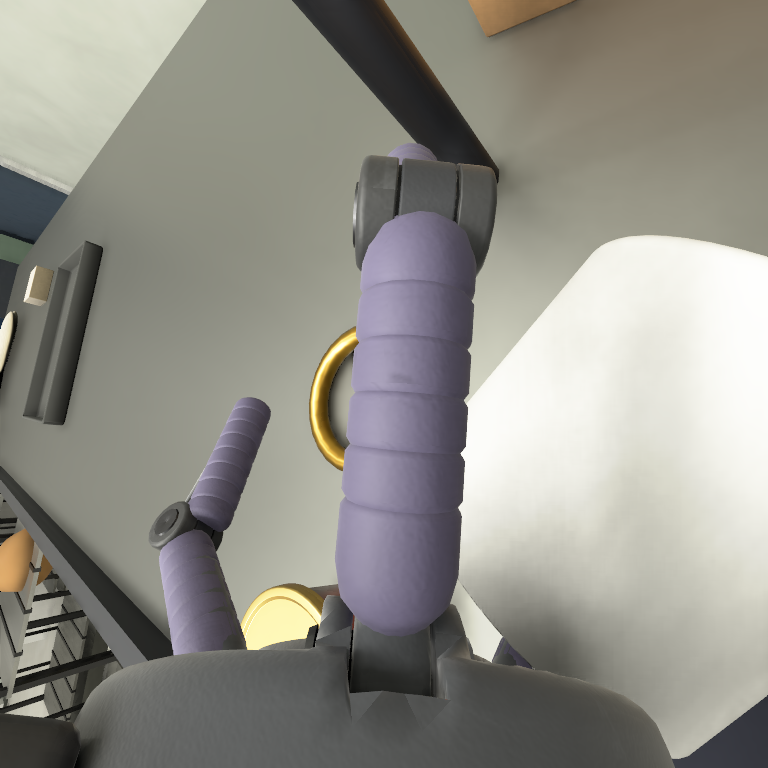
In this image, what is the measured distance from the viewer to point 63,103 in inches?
74.54

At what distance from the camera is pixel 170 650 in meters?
0.399

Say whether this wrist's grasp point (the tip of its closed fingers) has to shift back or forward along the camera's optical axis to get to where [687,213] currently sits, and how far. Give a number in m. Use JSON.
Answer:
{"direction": "forward", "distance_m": 0.051}

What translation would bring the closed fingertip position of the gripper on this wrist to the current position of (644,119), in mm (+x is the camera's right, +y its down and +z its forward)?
(136, -132, 71)

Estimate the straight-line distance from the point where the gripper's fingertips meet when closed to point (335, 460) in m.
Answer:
0.168

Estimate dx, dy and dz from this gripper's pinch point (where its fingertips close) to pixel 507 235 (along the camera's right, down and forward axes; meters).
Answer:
(0.076, -0.086, 0.110)

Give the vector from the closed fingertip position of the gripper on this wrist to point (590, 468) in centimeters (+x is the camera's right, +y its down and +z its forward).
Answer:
(4.0, 2.5, -5.3)

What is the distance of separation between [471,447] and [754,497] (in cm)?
5.4

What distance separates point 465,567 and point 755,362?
6.9cm

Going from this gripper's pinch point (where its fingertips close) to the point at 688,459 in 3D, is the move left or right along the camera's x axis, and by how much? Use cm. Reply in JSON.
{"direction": "right", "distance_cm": 5.4}

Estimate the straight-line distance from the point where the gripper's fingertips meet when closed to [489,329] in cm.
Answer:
12.7

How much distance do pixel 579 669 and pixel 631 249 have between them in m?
0.091

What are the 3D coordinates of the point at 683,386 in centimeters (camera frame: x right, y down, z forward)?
(5.6, 0.0, 7.1)

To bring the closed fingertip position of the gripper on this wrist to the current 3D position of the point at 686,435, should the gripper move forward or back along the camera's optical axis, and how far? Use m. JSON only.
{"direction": "back", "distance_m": 0.061}

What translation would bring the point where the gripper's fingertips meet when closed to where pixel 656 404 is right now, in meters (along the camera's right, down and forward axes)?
(0.051, 0.012, -0.058)

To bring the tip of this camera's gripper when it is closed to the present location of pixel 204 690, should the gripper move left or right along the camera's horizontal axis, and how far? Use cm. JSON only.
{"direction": "left", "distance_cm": 1.8}

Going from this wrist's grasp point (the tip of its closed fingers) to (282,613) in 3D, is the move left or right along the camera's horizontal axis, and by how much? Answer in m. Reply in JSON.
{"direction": "left", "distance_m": 0.060}

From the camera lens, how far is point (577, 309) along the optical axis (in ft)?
0.309

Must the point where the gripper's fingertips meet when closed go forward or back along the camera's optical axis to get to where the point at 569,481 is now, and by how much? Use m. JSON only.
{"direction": "back", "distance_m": 0.051}

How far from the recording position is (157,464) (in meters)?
0.519
